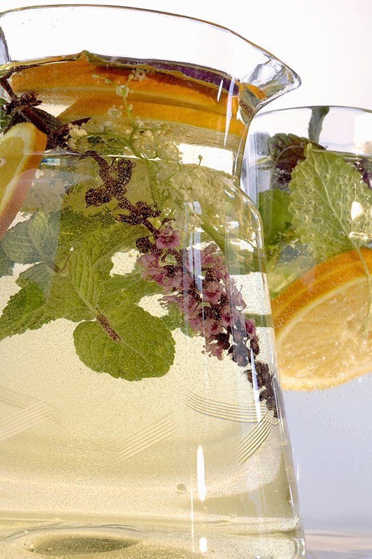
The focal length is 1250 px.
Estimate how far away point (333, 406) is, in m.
0.501
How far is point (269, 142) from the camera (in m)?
0.528
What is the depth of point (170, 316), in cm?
38.9
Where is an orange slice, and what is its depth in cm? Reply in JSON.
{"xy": [142, 93], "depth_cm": 40.3}
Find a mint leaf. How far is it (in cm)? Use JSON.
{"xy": [131, 346], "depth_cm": 38.6}
